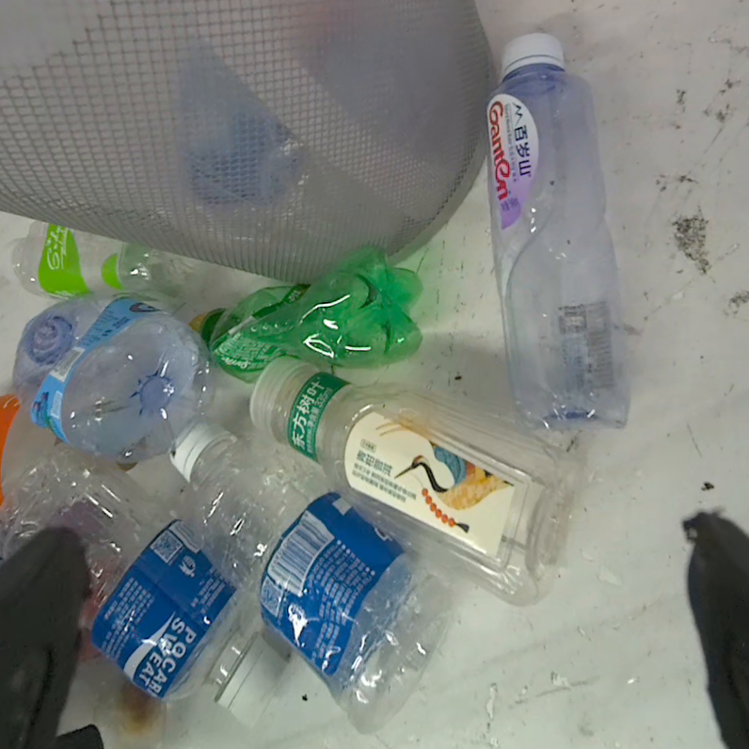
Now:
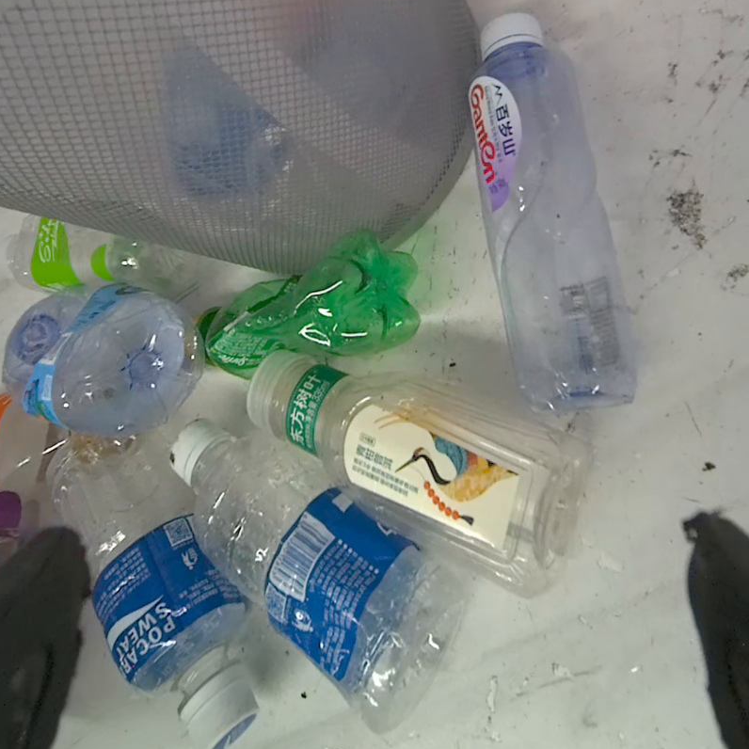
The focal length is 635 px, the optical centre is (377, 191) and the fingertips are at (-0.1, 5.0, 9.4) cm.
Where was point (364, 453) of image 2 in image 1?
[364, 458]
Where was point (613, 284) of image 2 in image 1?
[615, 307]
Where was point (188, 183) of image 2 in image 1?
[203, 192]
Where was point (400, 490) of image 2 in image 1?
[398, 496]
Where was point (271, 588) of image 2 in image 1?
[268, 582]
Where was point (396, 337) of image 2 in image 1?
[399, 352]
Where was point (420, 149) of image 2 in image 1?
[434, 165]
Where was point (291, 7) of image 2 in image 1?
[319, 29]
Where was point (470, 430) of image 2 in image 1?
[468, 442]
